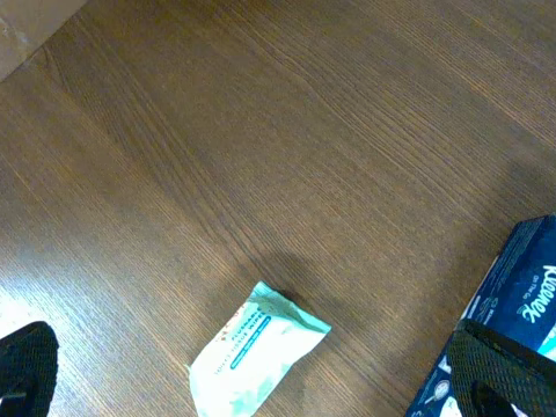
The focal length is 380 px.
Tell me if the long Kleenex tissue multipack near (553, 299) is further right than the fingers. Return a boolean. true
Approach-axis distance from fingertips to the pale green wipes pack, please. 14.6 centimeters
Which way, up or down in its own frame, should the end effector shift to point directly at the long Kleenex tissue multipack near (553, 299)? down
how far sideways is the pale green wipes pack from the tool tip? 0.3 centimeters to the right
